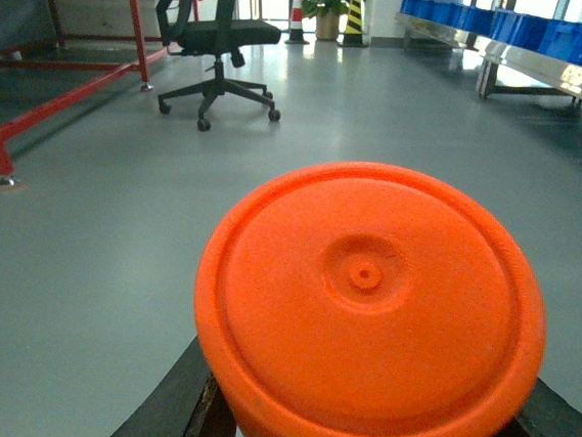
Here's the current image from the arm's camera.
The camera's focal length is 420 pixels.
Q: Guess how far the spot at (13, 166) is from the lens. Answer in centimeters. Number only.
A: 156.6
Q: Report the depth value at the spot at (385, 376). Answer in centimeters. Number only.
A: 6.0
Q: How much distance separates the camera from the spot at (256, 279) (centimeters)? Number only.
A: 6.4
